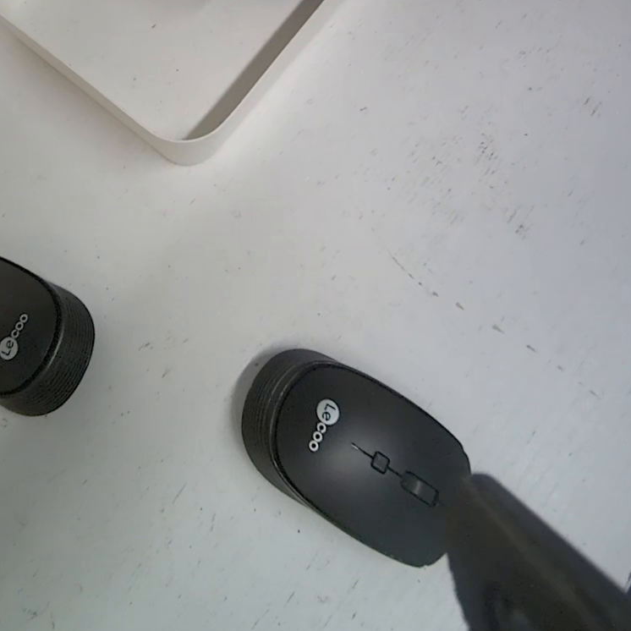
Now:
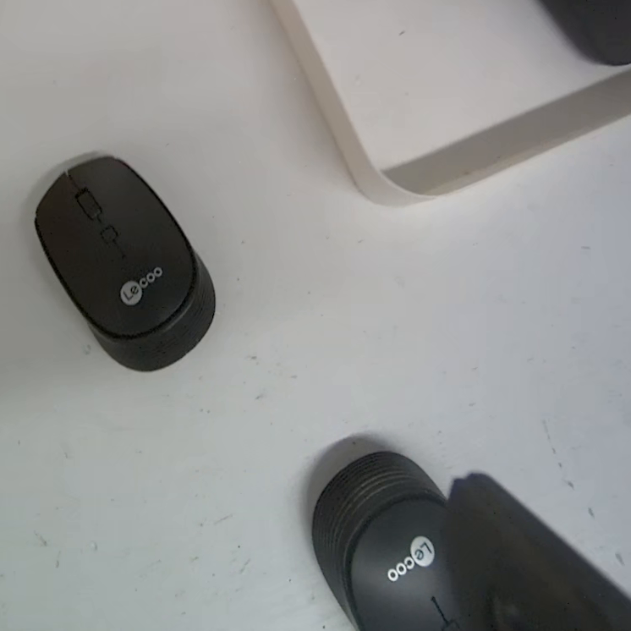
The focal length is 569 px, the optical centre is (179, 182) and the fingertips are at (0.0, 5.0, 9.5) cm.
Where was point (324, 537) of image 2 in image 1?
[256, 453]
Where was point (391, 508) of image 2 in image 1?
[291, 392]
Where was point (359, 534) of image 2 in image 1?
[276, 429]
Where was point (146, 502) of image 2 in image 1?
[107, 520]
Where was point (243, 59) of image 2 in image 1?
[37, 114]
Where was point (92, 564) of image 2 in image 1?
[83, 604]
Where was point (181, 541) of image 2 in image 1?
[151, 535]
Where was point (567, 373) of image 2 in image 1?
[393, 210]
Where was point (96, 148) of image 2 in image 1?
out of view
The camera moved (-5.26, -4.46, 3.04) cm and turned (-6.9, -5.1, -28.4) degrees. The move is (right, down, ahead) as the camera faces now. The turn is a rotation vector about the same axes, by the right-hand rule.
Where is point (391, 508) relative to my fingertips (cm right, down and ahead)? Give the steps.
Match in image 1: (291, 392)
Lens distortion: small
With the camera's turn undone = (291, 392) rotated by (6.9, 5.1, 28.4) degrees = (242, 361)
Shift in x = 242 - 391 = -149 px
Pixels from centre = 242 - 179 = 63 px
Depth = (focal length * move right - pixels from centre * move ahead) / shift = (569 * (-5.26) - 63 * 3.04) / (-149) = (-2992.94 - 191.52) / (-149) = -3184.46 / (-149) = 21.4 cm
Right of the camera ~ 7.9 cm
Down from the camera ~ 11.6 cm
Offset = (right, down, depth) - fingertips = (7.9, 11.6, 21.4) - (0.0, 5.0, 9.5) = (7.9, 6.6, 11.9) cm
Would closing now pinch that exact spot? no
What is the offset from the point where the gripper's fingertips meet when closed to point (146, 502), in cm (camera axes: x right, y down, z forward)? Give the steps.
Match in image 1: (107, 520)
Lens distortion: small
With the camera's turn undone = (107, 520) rotated by (6.9, 5.1, 28.4) degrees = (34, 374)
Shift in y = 374 - 502 = -128 px
Pixels from centre = 374 - 182 = 192 px
Depth = (focal length * move down - pixels from centre * move ahead) / shift = (569 * (-4.46) - 192 * 3.04) / (-128) = (-2537.74 - 583.68) / (-128) = -3121.42 / (-128) = 24.4 cm
Right of the camera ~ -1.4 cm
Down from the camera ~ 12.9 cm
Offset = (right, down, depth) - fingertips = (-1.4, 12.9, 24.4) - (0.0, 5.0, 9.5) = (-1.4, 7.9, 14.9) cm
Would closing now pinch that exact spot? no
